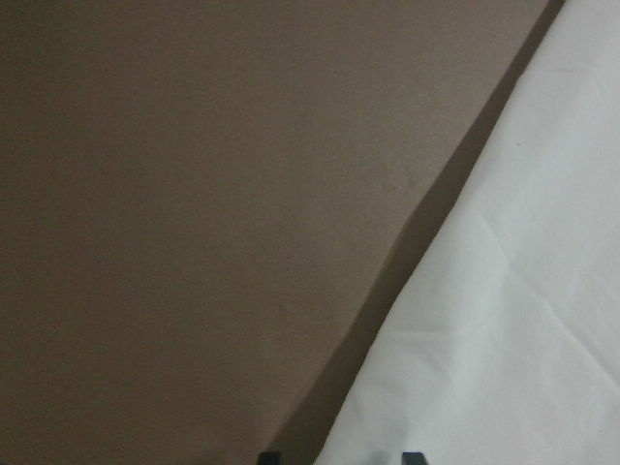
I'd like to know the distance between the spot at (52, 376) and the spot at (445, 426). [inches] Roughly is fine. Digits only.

6

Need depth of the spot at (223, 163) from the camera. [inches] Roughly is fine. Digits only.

6

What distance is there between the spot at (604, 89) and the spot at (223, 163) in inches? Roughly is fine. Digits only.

8

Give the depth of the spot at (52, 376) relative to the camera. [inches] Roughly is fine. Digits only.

5

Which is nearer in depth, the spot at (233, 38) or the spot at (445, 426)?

spot at (233, 38)

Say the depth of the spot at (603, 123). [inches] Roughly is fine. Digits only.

9

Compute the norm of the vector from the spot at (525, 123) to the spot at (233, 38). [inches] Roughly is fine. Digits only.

6

